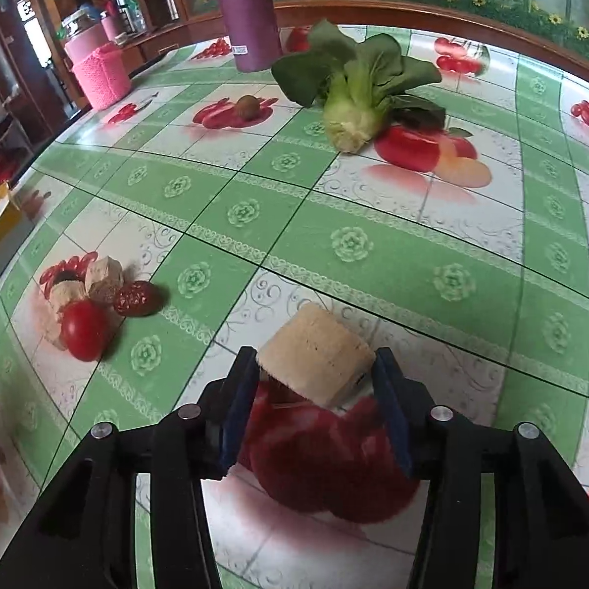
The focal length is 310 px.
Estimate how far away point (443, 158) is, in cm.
19.4
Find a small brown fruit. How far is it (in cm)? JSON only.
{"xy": [246, 107], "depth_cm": 23.0}
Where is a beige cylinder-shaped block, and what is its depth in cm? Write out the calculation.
Pixel: (317, 354)
Opposite edges: (291, 389), (347, 323)
Span in pixels = sqrt((347 - 291)^2 + (389 - 323)^2) = 87 px
True span: about 3.2 cm
Depth = focal length * true span / span in pixels = 310 * 3.2 / 87 = 11.4 cm
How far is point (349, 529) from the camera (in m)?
0.09
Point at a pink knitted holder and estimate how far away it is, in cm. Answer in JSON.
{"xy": [102, 77], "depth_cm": 30.6}
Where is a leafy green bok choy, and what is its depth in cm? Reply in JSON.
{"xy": [354, 94], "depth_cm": 18.2}
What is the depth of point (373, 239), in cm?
16.2
